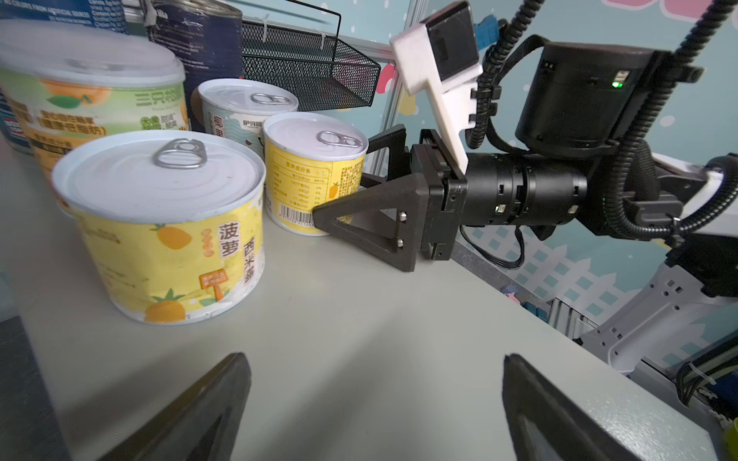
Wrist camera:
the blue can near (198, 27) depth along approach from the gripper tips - 19.1cm
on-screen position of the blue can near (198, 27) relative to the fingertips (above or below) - above
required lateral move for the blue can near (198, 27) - left
